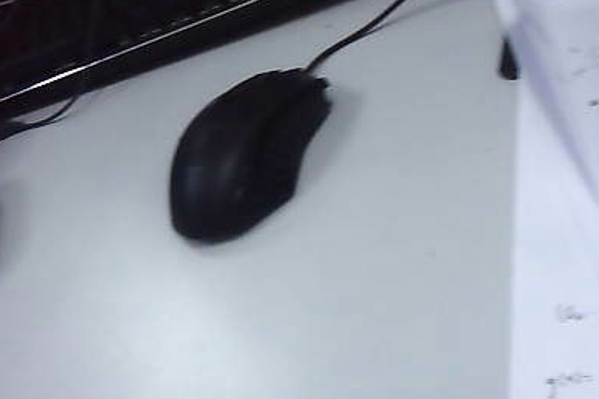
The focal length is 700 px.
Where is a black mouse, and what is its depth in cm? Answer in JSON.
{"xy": [242, 148], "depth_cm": 33.4}
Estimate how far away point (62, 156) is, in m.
0.454
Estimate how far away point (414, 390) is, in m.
0.243
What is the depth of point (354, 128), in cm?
36.8
